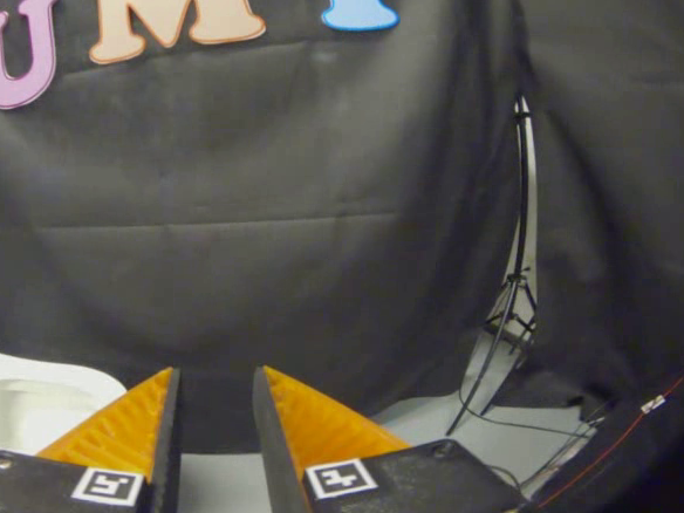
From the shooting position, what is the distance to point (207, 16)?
0.550 meters

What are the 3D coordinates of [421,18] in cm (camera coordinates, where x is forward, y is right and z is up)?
(63.9, 21.8, 54.9)

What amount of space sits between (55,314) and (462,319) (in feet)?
3.241

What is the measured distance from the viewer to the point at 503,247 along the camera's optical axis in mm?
915

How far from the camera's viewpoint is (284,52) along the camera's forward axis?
608 millimetres

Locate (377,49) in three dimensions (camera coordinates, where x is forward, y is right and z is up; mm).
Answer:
(646, 103, 455)

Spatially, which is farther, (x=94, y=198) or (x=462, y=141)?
(x=462, y=141)

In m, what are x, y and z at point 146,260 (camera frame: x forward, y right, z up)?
(0.650, -0.366, -0.017)

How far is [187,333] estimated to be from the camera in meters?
0.711

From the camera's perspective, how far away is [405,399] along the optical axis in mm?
1106

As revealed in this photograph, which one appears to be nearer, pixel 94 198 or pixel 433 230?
pixel 94 198

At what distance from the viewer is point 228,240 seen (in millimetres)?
674

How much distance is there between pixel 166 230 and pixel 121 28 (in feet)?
1.595

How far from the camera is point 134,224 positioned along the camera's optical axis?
2.054 feet

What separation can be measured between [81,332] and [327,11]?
3.098ft

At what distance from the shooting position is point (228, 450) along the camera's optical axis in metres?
0.817

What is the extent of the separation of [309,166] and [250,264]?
23.5 centimetres

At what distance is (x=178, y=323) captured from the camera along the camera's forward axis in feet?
2.298

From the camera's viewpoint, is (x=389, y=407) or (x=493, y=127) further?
(x=389, y=407)

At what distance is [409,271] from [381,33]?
0.560 metres

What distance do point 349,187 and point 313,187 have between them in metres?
0.069
